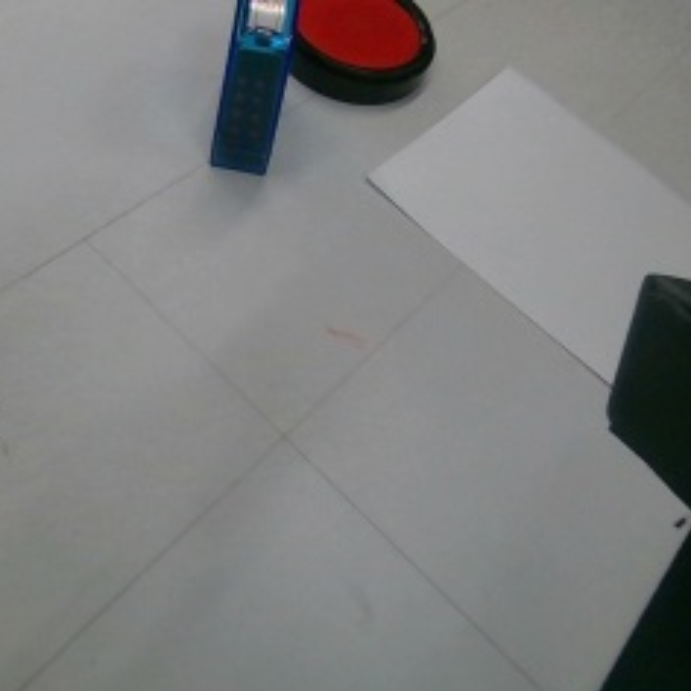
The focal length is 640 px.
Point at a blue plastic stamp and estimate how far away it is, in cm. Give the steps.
Position in the image: (262, 42)
Edge pixels: (226, 78), (281, 88)
Apparent size = sqrt((281 - 226)^2 + (88 - 78)^2) = 56 px
True size ≈ 1.7 cm
Depth = focal length * true size / apparent size = 640 * 1.7 / 56 = 19.4 cm
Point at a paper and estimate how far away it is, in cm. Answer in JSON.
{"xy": [546, 209], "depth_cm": 24.9}
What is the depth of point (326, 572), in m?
0.171
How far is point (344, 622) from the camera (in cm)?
16.6
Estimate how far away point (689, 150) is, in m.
0.282
